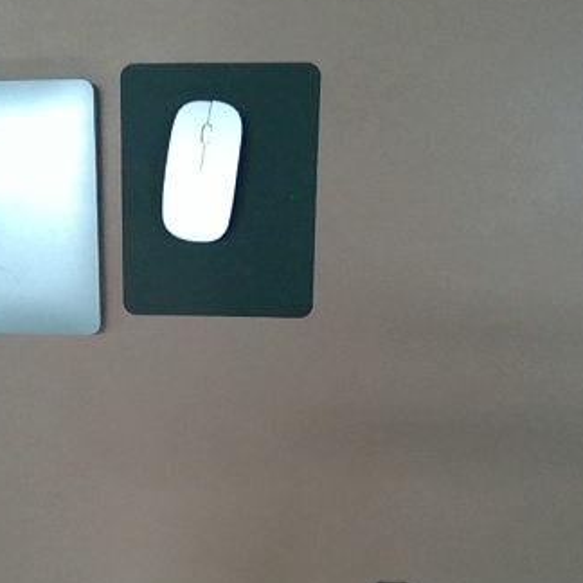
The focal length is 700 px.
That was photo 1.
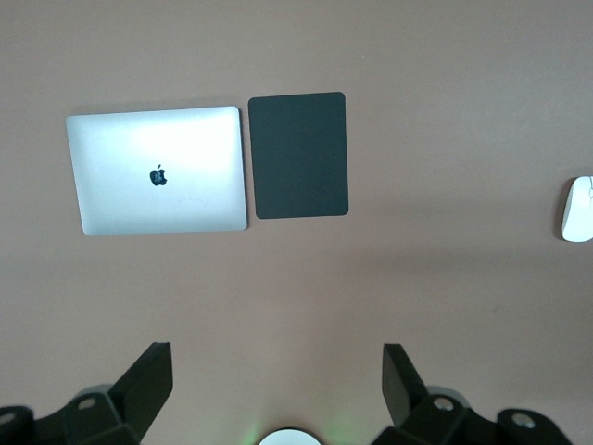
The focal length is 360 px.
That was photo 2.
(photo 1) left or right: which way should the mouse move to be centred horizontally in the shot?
right

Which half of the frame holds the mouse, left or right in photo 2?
right

